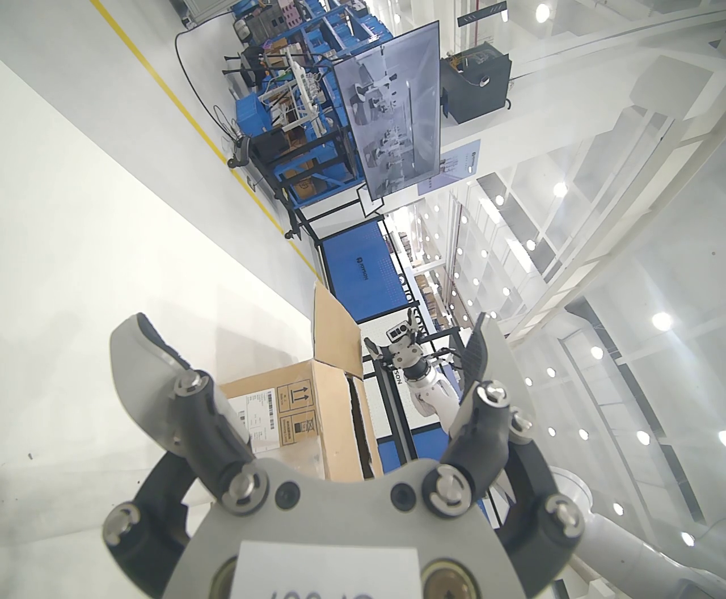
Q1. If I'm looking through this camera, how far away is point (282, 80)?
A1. 318.4 centimetres.

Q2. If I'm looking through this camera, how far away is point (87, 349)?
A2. 24.0 centimetres.

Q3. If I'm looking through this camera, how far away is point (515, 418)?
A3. 8.0 centimetres.

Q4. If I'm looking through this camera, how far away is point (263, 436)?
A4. 33.6 centimetres.

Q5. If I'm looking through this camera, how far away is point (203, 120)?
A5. 200.1 centimetres.

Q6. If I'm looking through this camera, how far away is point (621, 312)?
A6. 369.7 centimetres.

